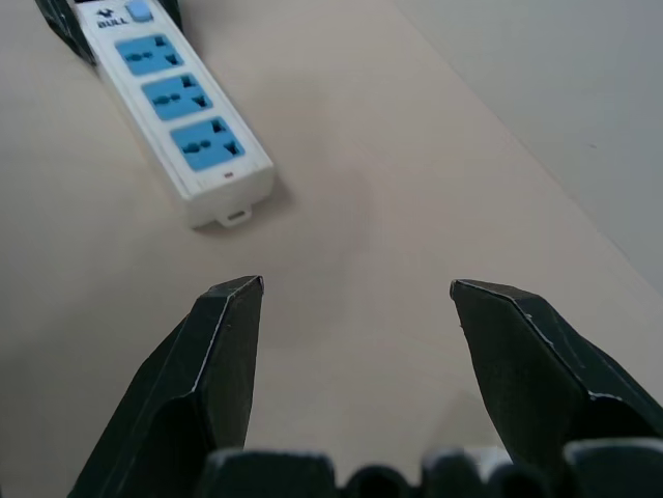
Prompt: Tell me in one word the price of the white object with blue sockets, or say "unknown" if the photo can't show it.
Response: Unknown

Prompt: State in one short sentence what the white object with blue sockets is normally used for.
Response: It is used to supply electricity to several plugged-in devices.

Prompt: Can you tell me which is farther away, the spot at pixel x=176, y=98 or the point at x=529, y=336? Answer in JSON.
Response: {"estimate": "spot at pixel x=176, y=98"}

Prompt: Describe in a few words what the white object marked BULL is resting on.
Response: On a beige surface

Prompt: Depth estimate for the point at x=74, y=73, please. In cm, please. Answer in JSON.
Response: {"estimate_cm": 28.9}

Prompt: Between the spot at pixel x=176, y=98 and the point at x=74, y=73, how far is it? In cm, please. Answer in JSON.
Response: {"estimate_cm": 9.8}

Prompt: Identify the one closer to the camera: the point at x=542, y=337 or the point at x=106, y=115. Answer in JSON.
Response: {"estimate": "point at x=542, y=337"}

